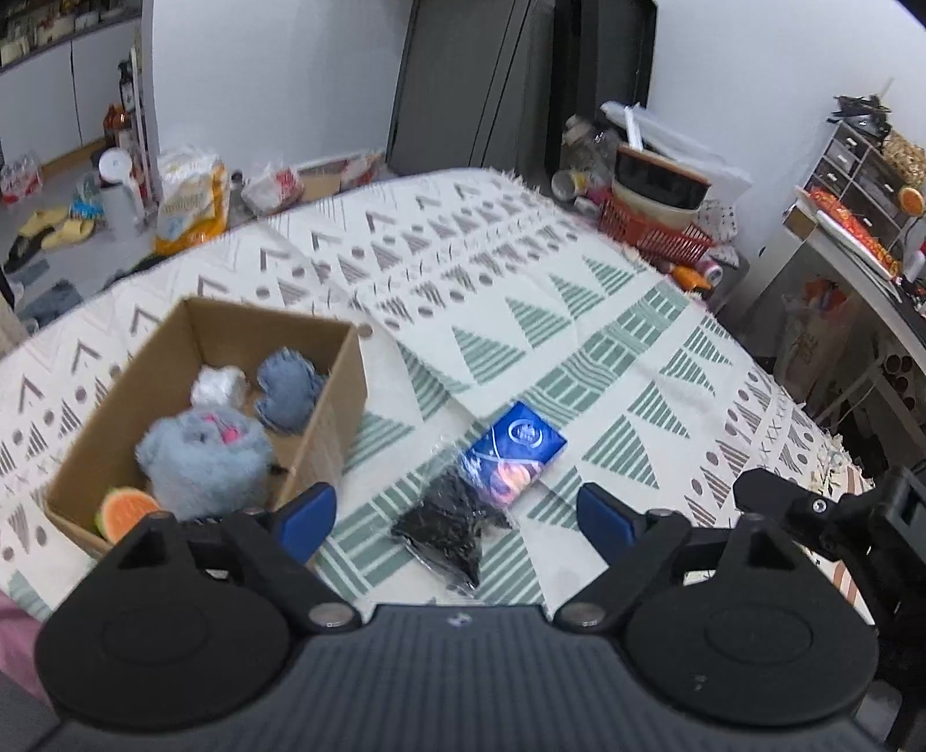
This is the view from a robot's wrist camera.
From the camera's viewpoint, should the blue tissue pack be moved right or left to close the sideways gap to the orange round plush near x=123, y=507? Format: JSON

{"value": "left"}

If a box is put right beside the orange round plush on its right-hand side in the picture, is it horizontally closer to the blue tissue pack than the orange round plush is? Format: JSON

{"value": "yes"}

